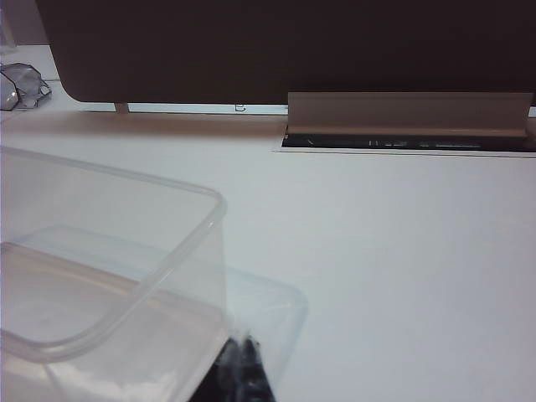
Q1. how far is the lidless box at (x=109, y=252) off the gripper centerline, left or right? In m, please.
A1. 0.145 meters to the left.

Q2. What's the depth to the lidless box at (x=109, y=252)? In m, please.
A2. The depth is 0.364 meters.

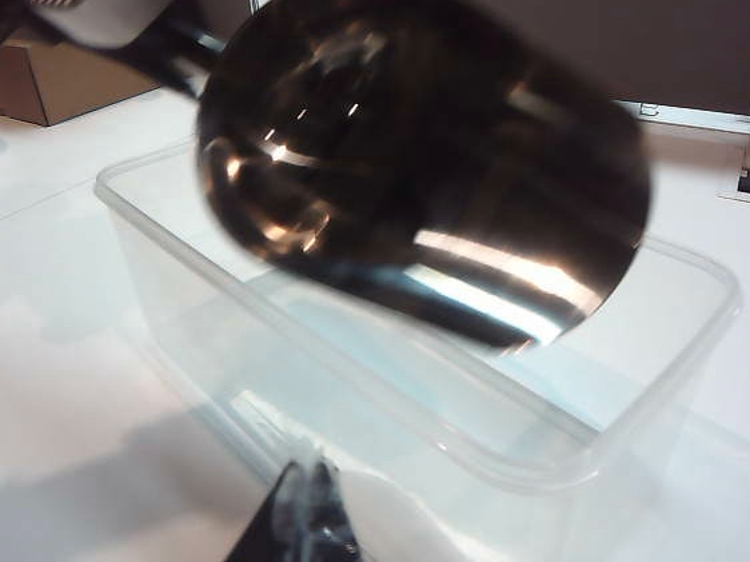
Q3. how far is the box at (x=192, y=268) off the gripper centerline, left or right? In m, please.
A3. 0.061 meters to the left.

Q4. What's the depth to the box at (x=192, y=268)? In m, please.
A4. The depth is 0.259 meters.

